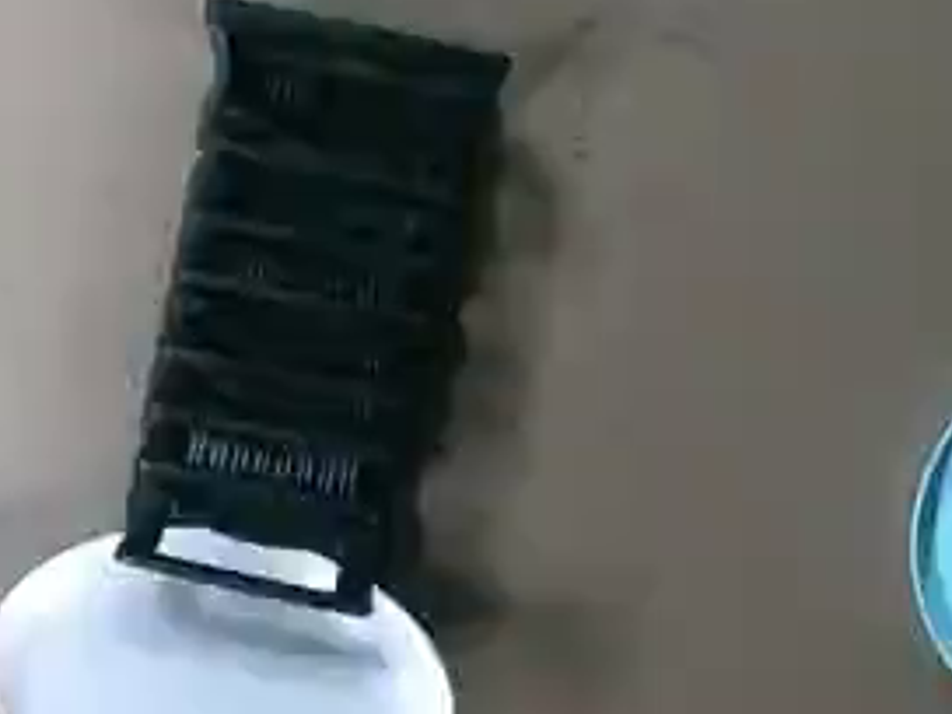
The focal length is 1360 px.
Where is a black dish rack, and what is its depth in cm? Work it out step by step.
Location: (330, 250)
Edge pixels: (277, 547), (362, 26)
Apparent size = √((362 - 277)² + (547 - 26)²) = 528 px
Actual size ≈ 21.6 cm
Depth = focal length · actual size / apparent size = 1360 · 21.6 / 528 = 55.6 cm
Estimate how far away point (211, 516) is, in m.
0.579
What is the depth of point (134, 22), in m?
0.591
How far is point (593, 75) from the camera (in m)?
0.586
